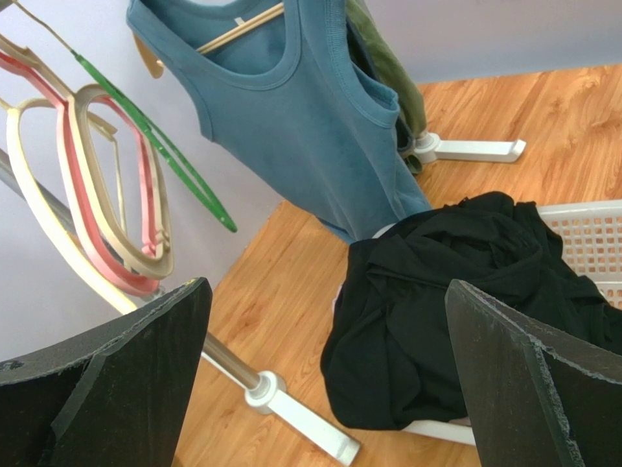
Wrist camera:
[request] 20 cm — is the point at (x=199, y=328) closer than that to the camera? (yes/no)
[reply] Yes.
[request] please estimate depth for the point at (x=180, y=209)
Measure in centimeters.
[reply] Close to 82.1 cm.
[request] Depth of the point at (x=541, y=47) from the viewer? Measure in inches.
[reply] Estimated at 31.7 in.
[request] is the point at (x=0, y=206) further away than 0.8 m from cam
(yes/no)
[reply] No.
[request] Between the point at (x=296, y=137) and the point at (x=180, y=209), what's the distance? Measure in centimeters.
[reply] Just about 42.1 cm.
